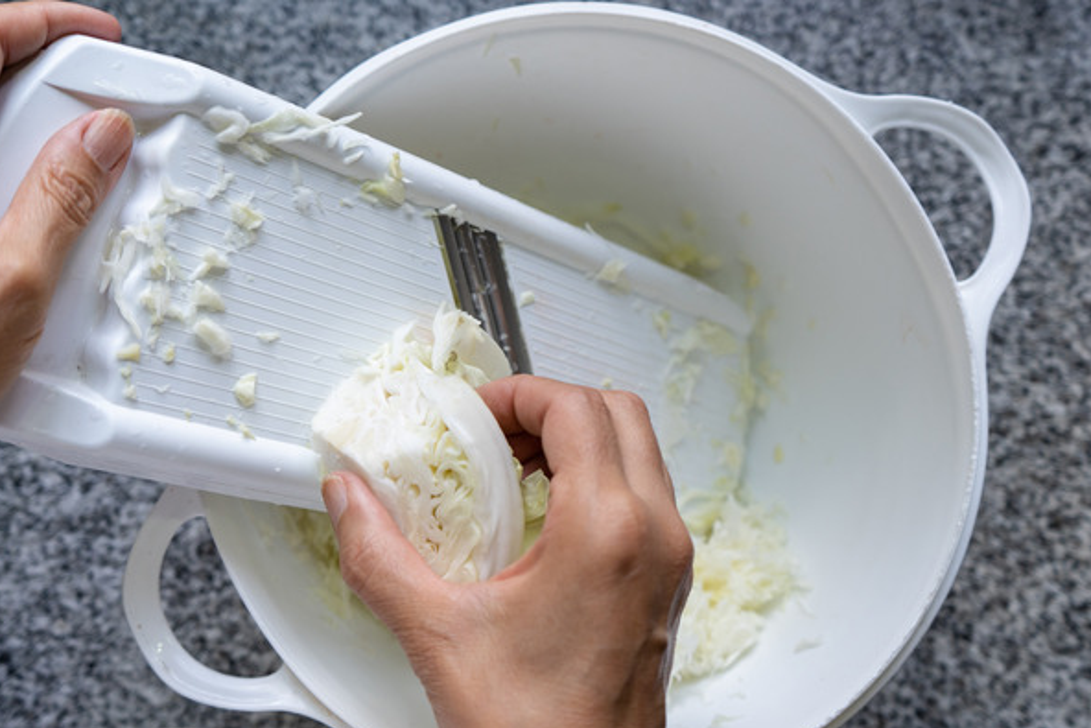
camera range to the bowl handle @ (x=988, y=170):
59.2 cm
depth reading for the mandoline slicer @ (x=306, y=286):
53.6 cm
